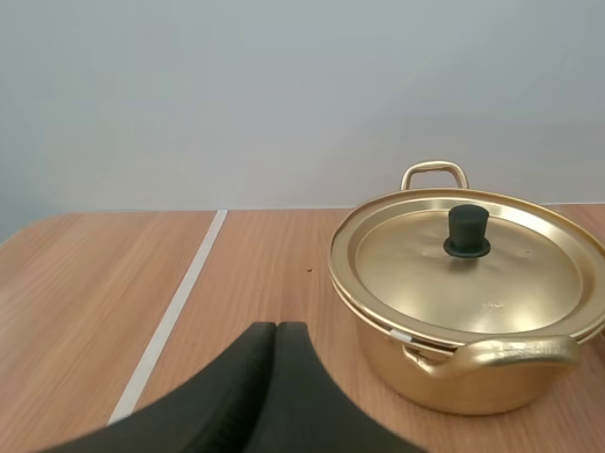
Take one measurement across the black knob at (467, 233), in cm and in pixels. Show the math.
True span ≈ 3.1 cm
Edges: (467, 205), (467, 257)
Apparent span = 257 - 205 = 52 px
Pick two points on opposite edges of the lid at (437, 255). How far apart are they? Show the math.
True span ≈ 16.9 cm
Edges: (350, 214), (597, 332)
Apparent span = sqrt((597 - 350)^2 + (332 - 214)^2) = 274 px
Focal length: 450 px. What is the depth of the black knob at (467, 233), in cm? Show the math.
Distance from the camera = focal length * true span / apparent span = 450 * 3.1 / 52 = 26.8 cm
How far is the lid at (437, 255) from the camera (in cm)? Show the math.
Distance from the camera = focal length * true span / apparent span = 450 * 16.9 / 274 = 27.8 cm
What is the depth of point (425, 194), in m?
0.344
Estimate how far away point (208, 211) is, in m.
0.504
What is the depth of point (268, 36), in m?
0.403
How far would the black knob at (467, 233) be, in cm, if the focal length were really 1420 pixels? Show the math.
Distance from the camera = focal length * true span / apparent span = 1420 * 3.1 / 52 = 84.7 cm
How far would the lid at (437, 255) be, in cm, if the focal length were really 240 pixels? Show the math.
Distance from the camera = focal length * true span / apparent span = 240 * 16.9 / 274 = 14.8 cm
